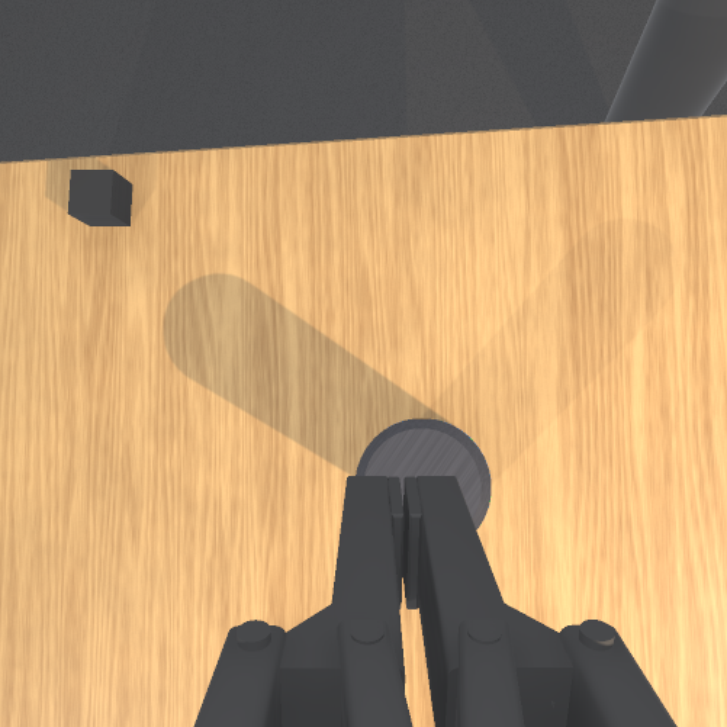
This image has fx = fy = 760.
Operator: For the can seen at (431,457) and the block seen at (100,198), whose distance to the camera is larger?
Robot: The block
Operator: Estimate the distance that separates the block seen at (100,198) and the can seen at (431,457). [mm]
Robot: About 264 mm
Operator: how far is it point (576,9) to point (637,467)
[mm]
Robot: About 973 mm
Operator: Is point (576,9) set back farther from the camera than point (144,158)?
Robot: Yes
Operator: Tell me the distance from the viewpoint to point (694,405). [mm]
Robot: About 408 mm
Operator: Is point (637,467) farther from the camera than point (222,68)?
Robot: No
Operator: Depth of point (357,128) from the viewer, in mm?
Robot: About 1193 mm
